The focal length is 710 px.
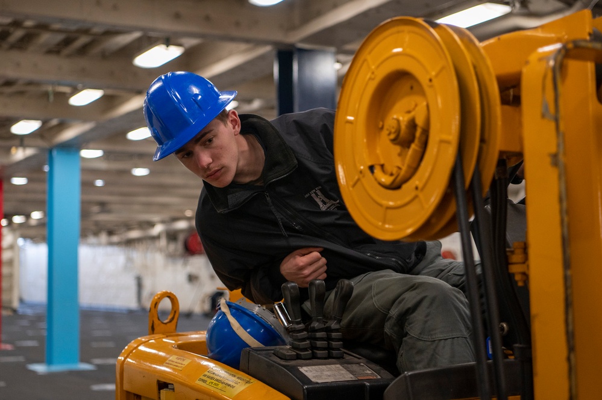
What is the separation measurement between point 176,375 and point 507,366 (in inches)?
37.7

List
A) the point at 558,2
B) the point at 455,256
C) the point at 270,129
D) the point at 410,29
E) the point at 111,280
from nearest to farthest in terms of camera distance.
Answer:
the point at 410,29 → the point at 270,129 → the point at 558,2 → the point at 455,256 → the point at 111,280

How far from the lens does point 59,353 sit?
954 cm

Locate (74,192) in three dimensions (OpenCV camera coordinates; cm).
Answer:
(-320, -11, 1002)

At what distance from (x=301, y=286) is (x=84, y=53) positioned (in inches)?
230

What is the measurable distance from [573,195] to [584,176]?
3 centimetres

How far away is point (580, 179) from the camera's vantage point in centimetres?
113

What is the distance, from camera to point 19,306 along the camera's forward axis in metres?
28.4

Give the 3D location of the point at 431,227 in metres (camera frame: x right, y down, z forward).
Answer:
(0.23, 0.05, 1.28)

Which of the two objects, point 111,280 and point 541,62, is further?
point 111,280

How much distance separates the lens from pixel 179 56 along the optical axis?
7305 mm

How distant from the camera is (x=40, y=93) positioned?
8508mm

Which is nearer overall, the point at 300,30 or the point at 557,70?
the point at 557,70

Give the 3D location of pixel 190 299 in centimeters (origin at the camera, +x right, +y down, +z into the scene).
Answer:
(-344, 310, 2209)

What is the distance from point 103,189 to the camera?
16.5 metres

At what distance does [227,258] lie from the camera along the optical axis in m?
2.25

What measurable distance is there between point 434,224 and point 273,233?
922 mm

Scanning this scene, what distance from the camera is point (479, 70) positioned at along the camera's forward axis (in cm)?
120

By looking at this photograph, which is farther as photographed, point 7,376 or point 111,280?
point 111,280

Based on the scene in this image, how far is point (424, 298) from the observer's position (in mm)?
1668

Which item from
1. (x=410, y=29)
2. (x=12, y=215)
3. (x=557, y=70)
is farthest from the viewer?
(x=12, y=215)

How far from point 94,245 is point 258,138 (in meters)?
26.8

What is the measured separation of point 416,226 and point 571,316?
0.29 meters
